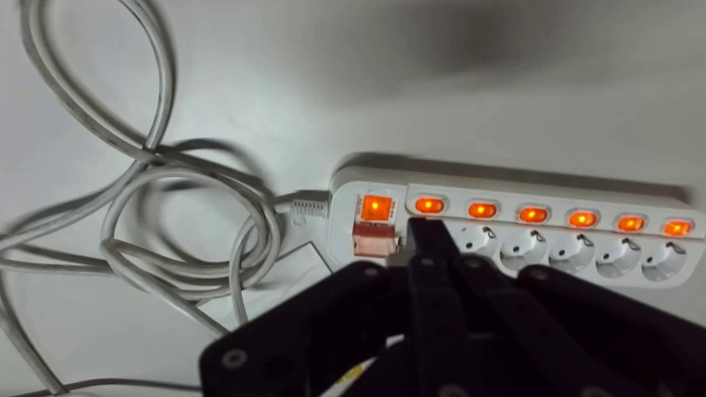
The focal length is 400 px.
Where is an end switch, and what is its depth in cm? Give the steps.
Position in the image: (376, 207)
Edges: (361, 207), (391, 210)
Apparent size = √((391 - 361)² + (210 - 207)²) = 30 px
True size ≈ 2.3 cm
Depth = focal length × true size / apparent size = 400 × 2.3 / 30 = 30.7 cm
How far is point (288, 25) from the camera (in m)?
0.286
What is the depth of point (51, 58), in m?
0.283
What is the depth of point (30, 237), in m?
0.308
